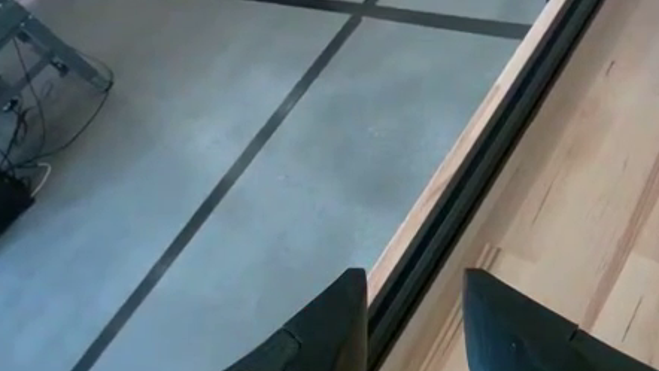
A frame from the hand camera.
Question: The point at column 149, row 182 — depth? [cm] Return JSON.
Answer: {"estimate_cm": 207.3}

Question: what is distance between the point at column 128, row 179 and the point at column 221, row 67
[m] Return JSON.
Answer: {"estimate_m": 0.653}

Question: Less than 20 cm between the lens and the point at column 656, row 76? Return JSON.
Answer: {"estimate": false}

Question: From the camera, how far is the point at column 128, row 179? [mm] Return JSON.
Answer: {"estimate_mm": 2159}

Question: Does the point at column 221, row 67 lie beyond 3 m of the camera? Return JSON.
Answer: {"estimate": false}

